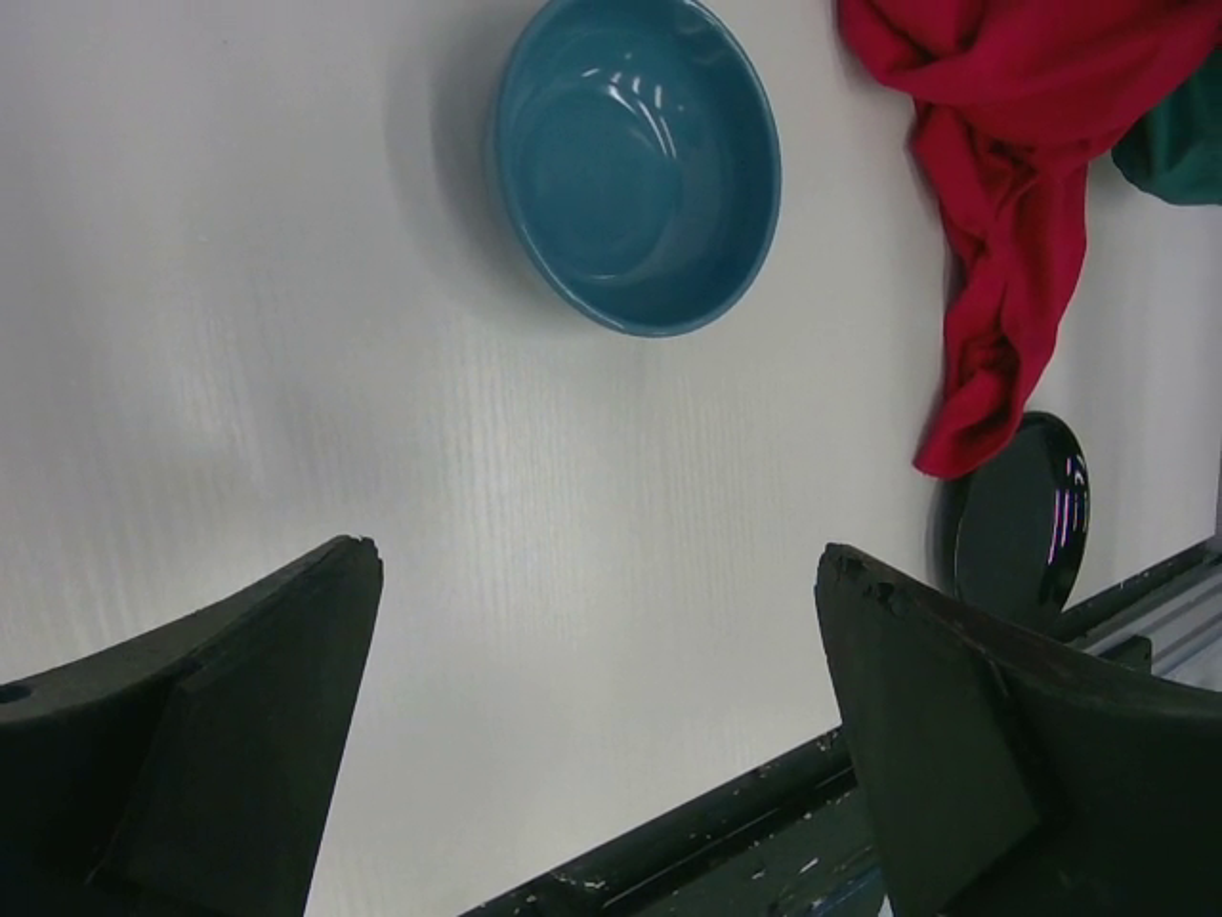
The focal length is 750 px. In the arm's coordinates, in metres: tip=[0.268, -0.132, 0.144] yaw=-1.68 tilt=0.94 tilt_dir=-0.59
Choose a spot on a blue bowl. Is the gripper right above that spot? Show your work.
Blue bowl: pixel (640, 161)
Spot straight below the gripper: (398, 489)
Offset right in the picture ~ 0.093 m
Offset up in the picture ~ 0.124 m
Picture right, in the arm's axes = (cos(yaw), sin(yaw)) = (cos(-1.68), sin(-1.68)) = (-0.109, -0.994)
Picture up, in the arm's axes = (-sin(yaw), cos(yaw)) = (0.994, -0.109)
Move = offset right * picture right + offset up * picture up = 0.093 * (-0.109, -0.994) + 0.124 * (0.994, -0.109) = (0.113, -0.106) m
Goal = tip + move = (0.268, -0.132) + (0.113, -0.106) = (0.381, -0.238) m
Distance to move = sqrt(0.113**2 + (-0.106)**2) = 0.155 m
Lined up (within 0.02 m)? 0.155 >= 0.02, so no
